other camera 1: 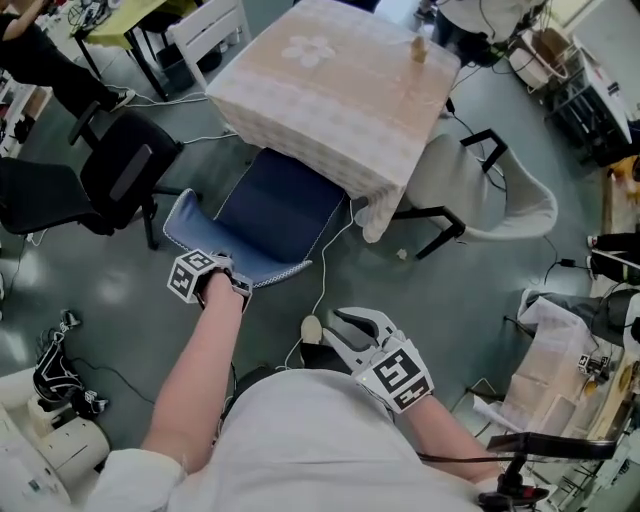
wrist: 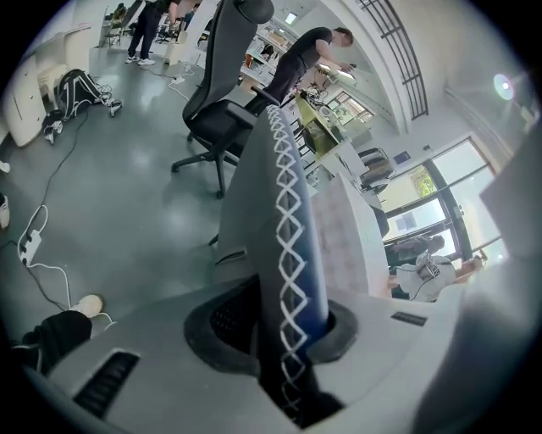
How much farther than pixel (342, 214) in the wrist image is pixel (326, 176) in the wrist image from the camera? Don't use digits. Two hundred ten centimetres
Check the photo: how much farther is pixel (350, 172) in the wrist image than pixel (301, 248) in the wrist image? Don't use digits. Seventy-nine centimetres
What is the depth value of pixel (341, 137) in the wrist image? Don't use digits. One hundred sixteen centimetres
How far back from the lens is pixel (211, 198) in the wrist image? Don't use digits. Eighty-eight centimetres
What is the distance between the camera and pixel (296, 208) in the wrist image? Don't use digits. Seven centimetres
